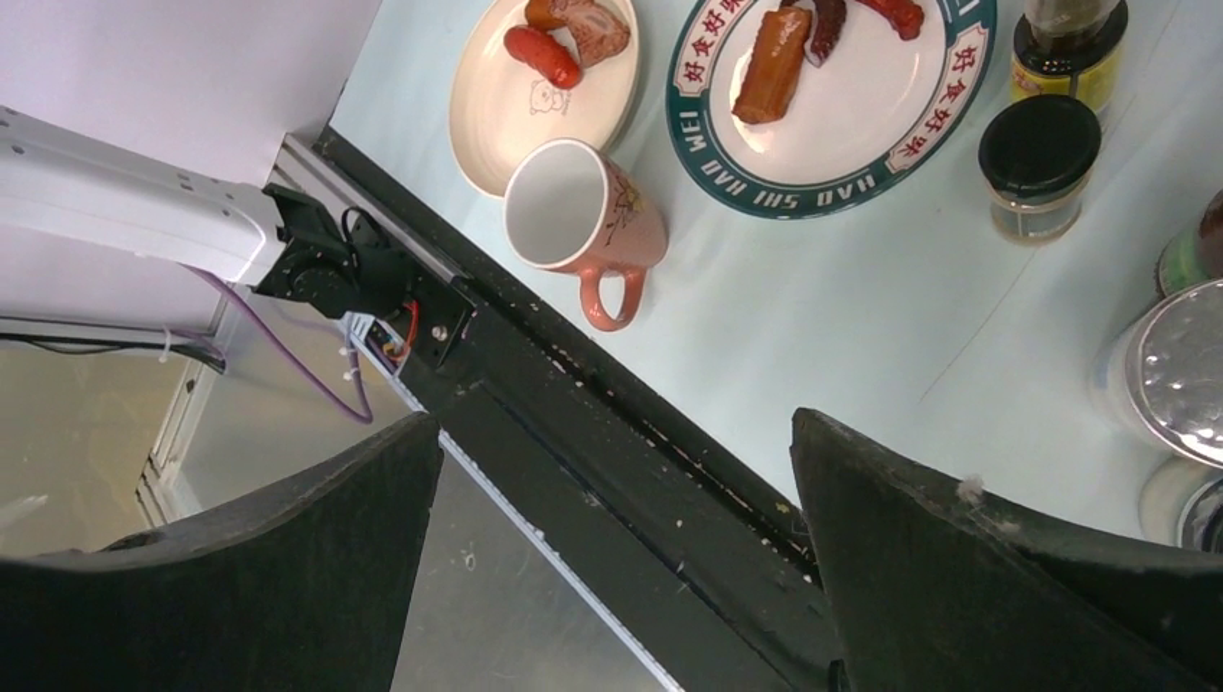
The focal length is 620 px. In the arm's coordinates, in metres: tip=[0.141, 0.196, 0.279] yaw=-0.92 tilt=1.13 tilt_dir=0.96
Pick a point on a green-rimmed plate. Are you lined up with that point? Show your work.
Green-rimmed plate: pixel (801, 166)
Spot straight below the gripper: (862, 433)
Offset right in the picture ≈ -0.024 m
Offset up in the picture ≈ 0.169 m
Picture right, in the arm's axes = (cos(yaw), sin(yaw)) = (cos(-0.92), sin(-0.92)) = (0.606, -0.796)
Picture up, in the arm's axes = (-sin(yaw), cos(yaw)) = (0.796, 0.606)
Move = offset right * picture right + offset up * picture up = -0.024 * (0.606, -0.796) + 0.169 * (0.796, 0.606) = (0.120, 0.122) m
Target = tip + move = (0.141, 0.196) + (0.120, 0.122) = (0.261, 0.318) m
Length of the move = sqrt(0.120^2 + 0.122^2) = 0.171 m
Lined up (within 0.02 m)? 0.171 >= 0.02, so no
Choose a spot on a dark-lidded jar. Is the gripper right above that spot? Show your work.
Dark-lidded jar: pixel (1089, 49)
Spot straight below the gripper: (862, 433)
Offset right in the picture ≈ 0.115 m
Offset up in the picture ≈ 0.141 m
Picture right, in the arm's axes = (cos(yaw), sin(yaw)) = (cos(-0.92), sin(-0.92)) = (0.606, -0.796)
Picture up, in the arm's axes = (-sin(yaw), cos(yaw)) = (0.796, 0.606)
Move = offset right * picture right + offset up * picture up = 0.115 * (0.606, -0.796) + 0.141 * (0.796, 0.606) = (0.182, -0.006) m
Target = tip + move = (0.141, 0.196) + (0.182, -0.006) = (0.323, 0.190) m
Length of the move = sqrt(0.182^2 + (-0.006)^2) = 0.182 m
Lined up (within 0.02 m)? 0.182 >= 0.02, so no
